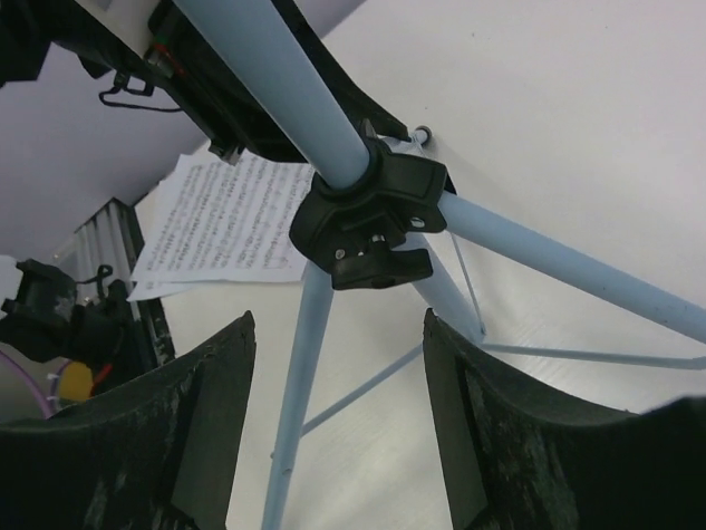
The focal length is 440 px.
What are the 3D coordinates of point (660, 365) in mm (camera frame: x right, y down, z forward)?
(203, 66, 284)

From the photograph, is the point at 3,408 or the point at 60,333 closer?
the point at 60,333

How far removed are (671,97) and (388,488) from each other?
39.5 cm

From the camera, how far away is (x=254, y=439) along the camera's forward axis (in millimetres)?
401

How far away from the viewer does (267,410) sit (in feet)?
1.342

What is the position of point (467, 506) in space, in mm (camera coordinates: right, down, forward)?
(25, 53, 94)

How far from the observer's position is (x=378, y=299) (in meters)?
0.408

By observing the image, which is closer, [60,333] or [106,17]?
[106,17]

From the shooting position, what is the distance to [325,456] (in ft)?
1.190

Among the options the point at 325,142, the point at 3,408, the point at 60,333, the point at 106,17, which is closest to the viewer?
the point at 325,142

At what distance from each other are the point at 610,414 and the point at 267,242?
470mm

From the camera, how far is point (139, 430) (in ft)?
0.230

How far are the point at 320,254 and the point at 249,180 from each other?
0.452 m

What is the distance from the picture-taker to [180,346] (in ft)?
1.649

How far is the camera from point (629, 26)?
1.371 feet

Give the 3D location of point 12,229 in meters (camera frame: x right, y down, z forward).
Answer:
(-0.541, -0.057, 0.692)

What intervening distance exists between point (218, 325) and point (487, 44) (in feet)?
1.450

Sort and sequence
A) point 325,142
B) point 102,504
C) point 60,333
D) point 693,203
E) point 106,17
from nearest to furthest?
point 102,504 < point 325,142 < point 106,17 < point 693,203 < point 60,333

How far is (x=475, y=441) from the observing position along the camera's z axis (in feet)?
0.285

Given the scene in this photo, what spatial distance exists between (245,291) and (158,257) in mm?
186

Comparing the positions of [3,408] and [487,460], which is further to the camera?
[3,408]

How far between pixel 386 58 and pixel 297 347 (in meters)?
0.486

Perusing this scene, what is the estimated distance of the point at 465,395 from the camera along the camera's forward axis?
0.094 meters
